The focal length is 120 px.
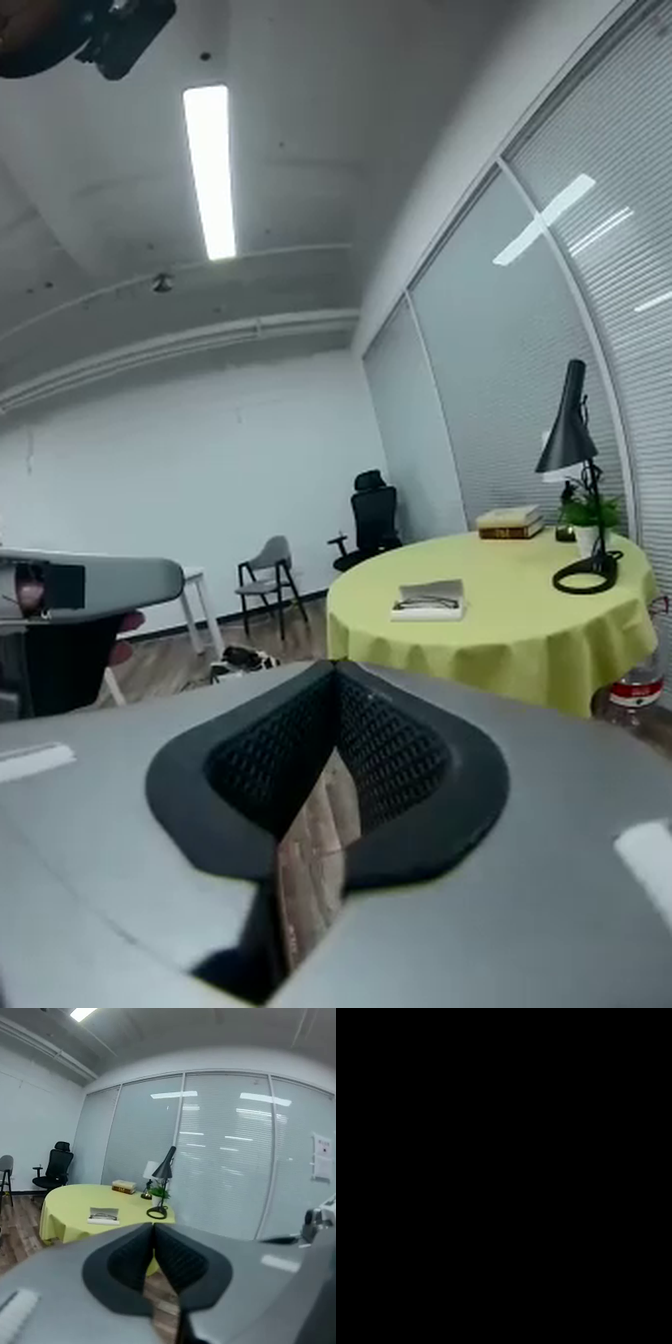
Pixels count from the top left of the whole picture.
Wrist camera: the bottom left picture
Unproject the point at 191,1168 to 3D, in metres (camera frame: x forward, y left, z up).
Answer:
(1.345, -0.263, 0.082)

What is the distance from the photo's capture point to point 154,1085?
4.859 ft

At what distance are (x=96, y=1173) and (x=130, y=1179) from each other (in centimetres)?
70.8

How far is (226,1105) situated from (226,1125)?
24.1 cm

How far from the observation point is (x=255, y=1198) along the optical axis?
3.753 feet

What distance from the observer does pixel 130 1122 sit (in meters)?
1.60

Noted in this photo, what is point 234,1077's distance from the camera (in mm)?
1155

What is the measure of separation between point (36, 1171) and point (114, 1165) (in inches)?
68.98

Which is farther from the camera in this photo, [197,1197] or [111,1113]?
[111,1113]

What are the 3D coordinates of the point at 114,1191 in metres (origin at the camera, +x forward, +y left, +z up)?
(1.203, 0.549, -0.167)

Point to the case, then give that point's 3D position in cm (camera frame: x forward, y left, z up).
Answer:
(104, 1215), at (59.5, 33.5, -22.1)

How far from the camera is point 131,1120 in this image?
159.4cm

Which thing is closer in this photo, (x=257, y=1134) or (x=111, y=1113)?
(x=257, y=1134)

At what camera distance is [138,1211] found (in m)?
0.84

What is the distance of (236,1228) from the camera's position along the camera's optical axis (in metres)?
1.20

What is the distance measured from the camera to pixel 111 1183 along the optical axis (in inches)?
66.51

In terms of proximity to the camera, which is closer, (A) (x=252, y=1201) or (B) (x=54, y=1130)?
(A) (x=252, y=1201)

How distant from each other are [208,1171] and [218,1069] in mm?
1303
